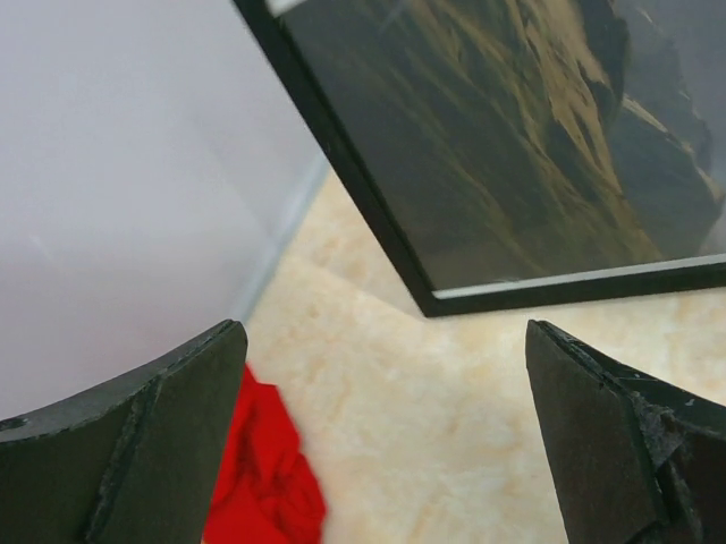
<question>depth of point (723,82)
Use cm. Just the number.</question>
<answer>26.0</answer>
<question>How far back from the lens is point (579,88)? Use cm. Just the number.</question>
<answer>28.5</answer>
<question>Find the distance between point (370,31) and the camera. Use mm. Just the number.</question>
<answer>293</answer>
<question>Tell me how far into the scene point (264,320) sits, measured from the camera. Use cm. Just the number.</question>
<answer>63.0</answer>
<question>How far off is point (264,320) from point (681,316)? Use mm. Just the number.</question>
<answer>456</answer>
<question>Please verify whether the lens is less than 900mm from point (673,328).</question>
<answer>Yes</answer>
